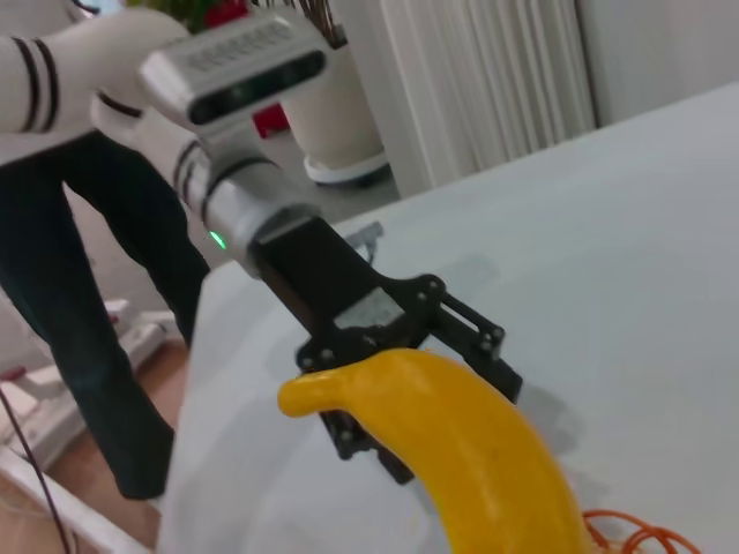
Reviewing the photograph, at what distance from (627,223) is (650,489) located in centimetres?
25.2

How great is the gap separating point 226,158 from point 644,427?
0.277m

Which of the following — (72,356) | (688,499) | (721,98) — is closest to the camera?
(688,499)

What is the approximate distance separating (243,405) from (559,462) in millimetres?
238

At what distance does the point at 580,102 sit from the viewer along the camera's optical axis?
1.612 meters

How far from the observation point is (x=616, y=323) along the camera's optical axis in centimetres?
45.8

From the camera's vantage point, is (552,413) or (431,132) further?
(431,132)

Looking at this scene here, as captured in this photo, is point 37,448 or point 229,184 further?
point 37,448

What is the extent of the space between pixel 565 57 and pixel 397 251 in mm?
1125

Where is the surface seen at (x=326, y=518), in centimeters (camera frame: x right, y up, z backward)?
(-2.9, -13.9, -40.4)

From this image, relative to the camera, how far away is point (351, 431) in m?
0.321

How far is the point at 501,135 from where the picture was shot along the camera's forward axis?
1.701 meters

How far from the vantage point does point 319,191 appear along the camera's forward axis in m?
2.595

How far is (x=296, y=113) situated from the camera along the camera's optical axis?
2484mm

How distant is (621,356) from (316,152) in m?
2.179

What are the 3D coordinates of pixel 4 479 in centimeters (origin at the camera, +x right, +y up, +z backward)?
(-91.9, -49.7, -174.0)

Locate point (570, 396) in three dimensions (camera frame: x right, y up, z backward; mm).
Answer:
(116, -71, -419)

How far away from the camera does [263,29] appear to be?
1.163 ft

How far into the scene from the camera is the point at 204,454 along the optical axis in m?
0.486

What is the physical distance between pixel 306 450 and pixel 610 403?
19.1 centimetres

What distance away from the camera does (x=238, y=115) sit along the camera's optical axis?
354 millimetres

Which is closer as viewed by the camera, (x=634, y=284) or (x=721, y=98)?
(x=634, y=284)

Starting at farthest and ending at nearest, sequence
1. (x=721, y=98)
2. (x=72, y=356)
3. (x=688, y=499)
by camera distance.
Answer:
(x=72, y=356) > (x=721, y=98) > (x=688, y=499)
